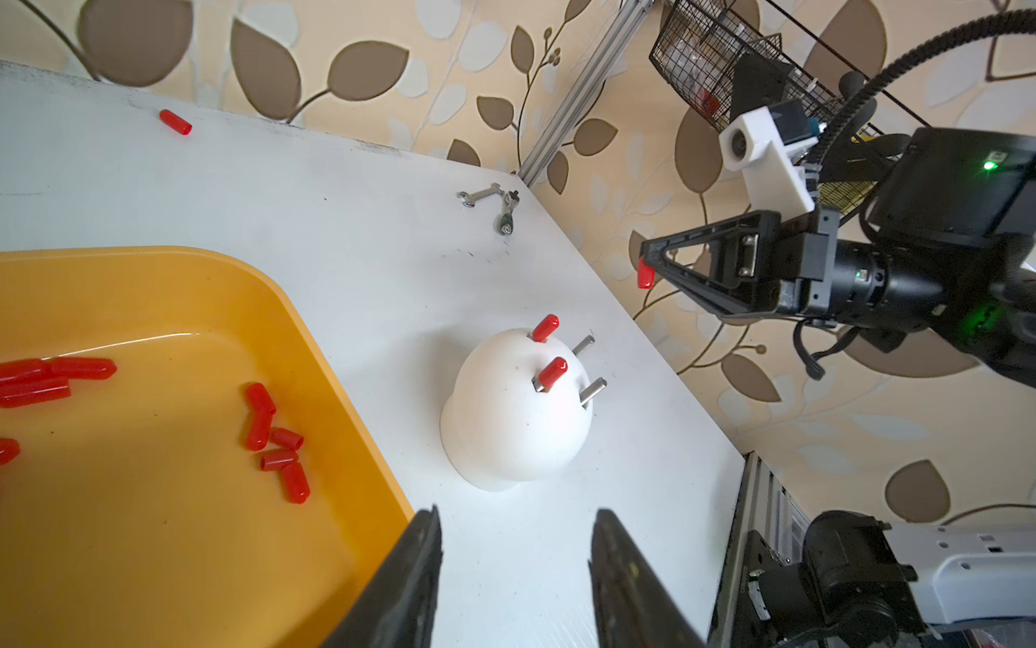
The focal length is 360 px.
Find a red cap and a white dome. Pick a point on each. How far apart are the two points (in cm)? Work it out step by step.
Red cap: at (646, 276), depth ≈ 28.1 cm
White dome: at (504, 438), depth ≈ 25.3 cm
Gap across the image ≈ 15.5 cm
Depth gap = 28.1 - 25.3 = 2.8 cm
Straight-line distance = sqrt(gap across the image^2 + depth gap^2) = sqrt(15.5^2 + 2.8^2) = 15.8 cm
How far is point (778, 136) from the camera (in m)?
0.266
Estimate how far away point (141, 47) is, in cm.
34.0
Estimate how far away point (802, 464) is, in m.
0.646
